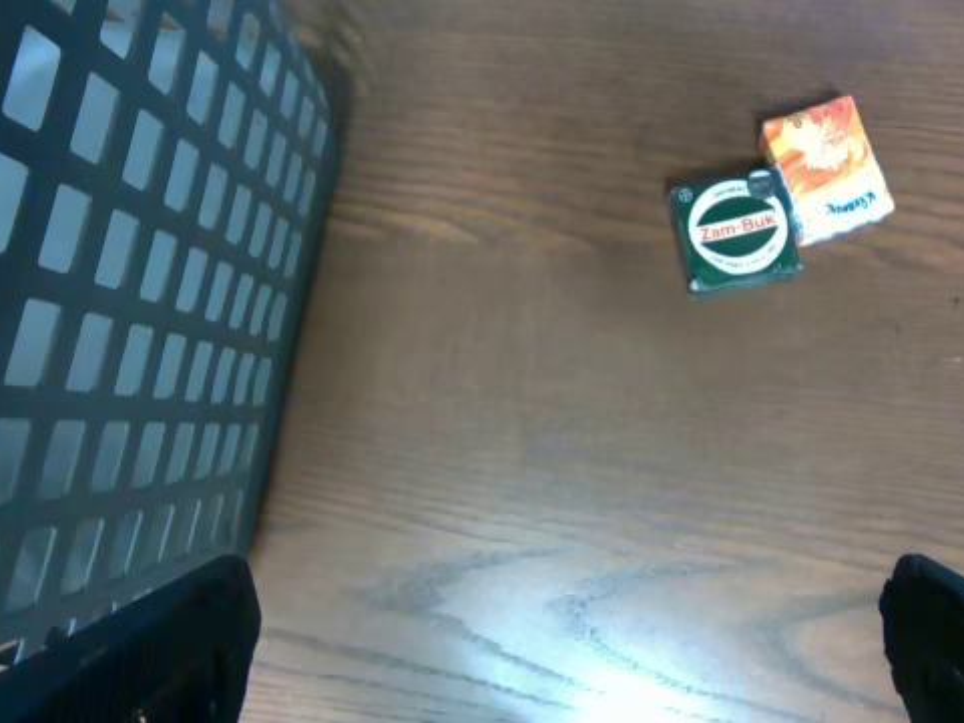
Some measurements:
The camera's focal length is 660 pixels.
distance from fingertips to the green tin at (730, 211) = 320 millimetres
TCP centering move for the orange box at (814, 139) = Right 144 millimetres / up 23 millimetres
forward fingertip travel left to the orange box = 322 millimetres
